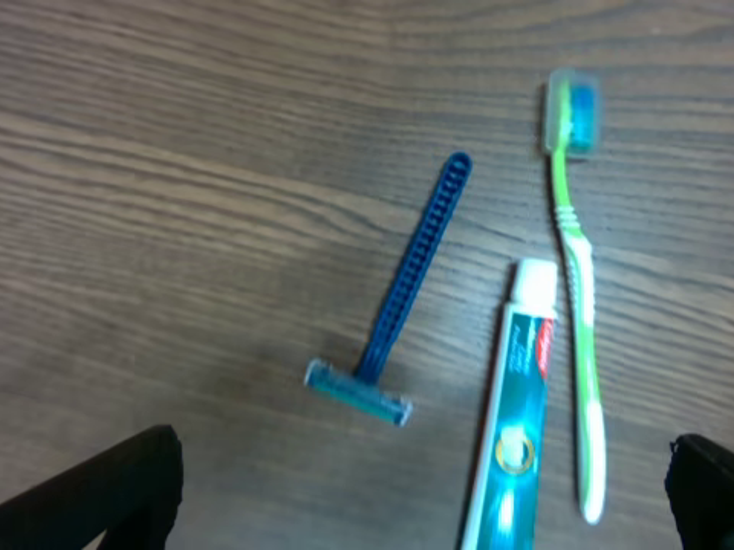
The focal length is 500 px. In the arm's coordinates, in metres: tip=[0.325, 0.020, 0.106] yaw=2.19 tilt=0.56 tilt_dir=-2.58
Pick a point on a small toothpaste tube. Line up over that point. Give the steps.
Small toothpaste tube: pixel (500, 521)
Where the gripper would land: (417, 386)
Gap right in the picture ≈ 0.033 m
Gap up in the picture ≈ -0.050 m
Picture right, in the arm's axes = (cos(yaw), sin(yaw)) = (cos(2.19), sin(2.19)) = (-0.580, 0.814)
Picture up, in the arm's axes = (-sin(yaw), cos(yaw)) = (-0.814, -0.580)
Move = gap right · picture right + gap up · picture up = 0.033 · (-0.580, 0.814) + (-0.050) · (-0.814, -0.580) = (0.022, 0.056) m
Goal = tip + move = (0.325, 0.020) + (0.022, 0.056) = (0.347, 0.076) m
Length of the move = √(0.022² + 0.056²) = 0.060 m
Already lined up (within 0.02 m)? 0.060 ≥ 0.02, so no
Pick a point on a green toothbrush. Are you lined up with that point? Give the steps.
Green toothbrush: pixel (569, 116)
Where the gripper would land: (417, 386)
Gap right in the picture ≈ 0.061 m
Gap up in the picture ≈ 0.114 m
Picture right, in the arm's axes = (cos(yaw), sin(yaw)) = (cos(2.19), sin(2.19)) = (-0.580, 0.814)
Picture up, in the arm's axes = (-sin(yaw), cos(yaw)) = (-0.814, -0.580)
Move = gap right · picture right + gap up · picture up = 0.061 · (-0.580, 0.814) + 0.114 · (-0.814, -0.580) = (-0.128, -0.016) m
Goal = tip + move = (0.325, 0.020) + (-0.128, -0.016) = (0.197, 0.004) m
Length of the move = √((-0.128)² + (-0.016)²) = 0.129 m
Lined up (within 0.02 m)? 0.129 ≥ 0.02, so no
